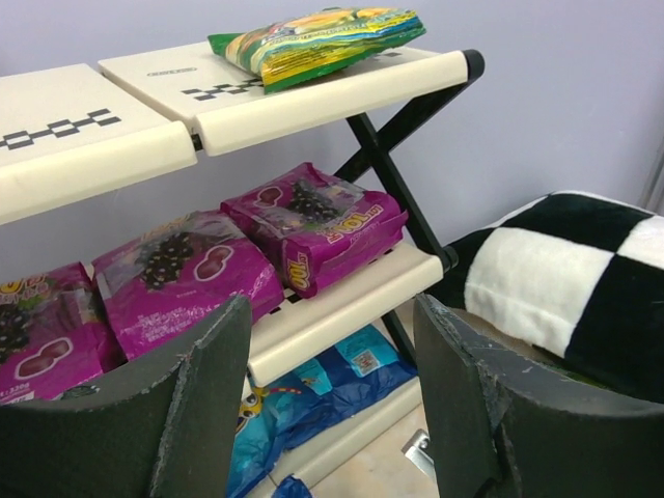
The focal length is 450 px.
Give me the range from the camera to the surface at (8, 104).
The distance between the camera and the surface at (8, 104) comes out to 30.9 centimetres.
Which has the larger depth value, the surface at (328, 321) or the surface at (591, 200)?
Looking at the surface at (328, 321) and the surface at (591, 200), the one further back is the surface at (591, 200).
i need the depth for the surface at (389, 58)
Seen from the camera, the surface at (389, 58) lies at a depth of 34.9 centimetres.
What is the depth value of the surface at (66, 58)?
In this image, the depth of the surface at (66, 58) is roughly 50.9 centimetres.
